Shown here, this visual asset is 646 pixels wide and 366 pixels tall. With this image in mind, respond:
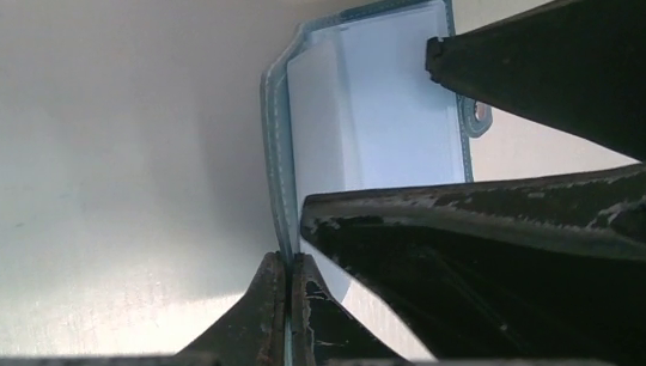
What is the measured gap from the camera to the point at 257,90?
0.193 m

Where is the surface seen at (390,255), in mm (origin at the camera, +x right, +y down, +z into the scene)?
(15, 17, 117)

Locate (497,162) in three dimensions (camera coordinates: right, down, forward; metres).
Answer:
(0.089, -0.011, 0.270)

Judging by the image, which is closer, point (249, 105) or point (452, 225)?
point (452, 225)

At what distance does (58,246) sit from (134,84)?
59mm

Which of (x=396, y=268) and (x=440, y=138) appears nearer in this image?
(x=396, y=268)

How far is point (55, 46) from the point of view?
15.5cm

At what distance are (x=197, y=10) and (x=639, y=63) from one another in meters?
0.140

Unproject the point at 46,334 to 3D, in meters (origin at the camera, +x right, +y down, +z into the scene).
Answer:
(-0.091, 0.050, 0.162)

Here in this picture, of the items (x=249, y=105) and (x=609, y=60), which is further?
(x=249, y=105)

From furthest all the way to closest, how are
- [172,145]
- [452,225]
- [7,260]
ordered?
1. [172,145]
2. [7,260]
3. [452,225]

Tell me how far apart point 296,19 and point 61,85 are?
89 millimetres

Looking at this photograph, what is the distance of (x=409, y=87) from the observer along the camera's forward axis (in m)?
0.206

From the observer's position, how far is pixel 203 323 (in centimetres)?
19.2

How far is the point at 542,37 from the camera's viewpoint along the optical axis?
164mm

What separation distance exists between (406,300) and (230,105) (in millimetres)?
102

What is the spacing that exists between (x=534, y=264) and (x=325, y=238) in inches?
2.00

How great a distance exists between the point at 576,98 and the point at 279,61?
0.101 m

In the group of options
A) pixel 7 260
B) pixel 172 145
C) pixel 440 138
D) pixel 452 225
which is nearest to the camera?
pixel 452 225

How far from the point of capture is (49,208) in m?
0.159

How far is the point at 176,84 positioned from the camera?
0.177 metres

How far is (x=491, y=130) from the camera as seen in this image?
265mm

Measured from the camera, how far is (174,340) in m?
0.186
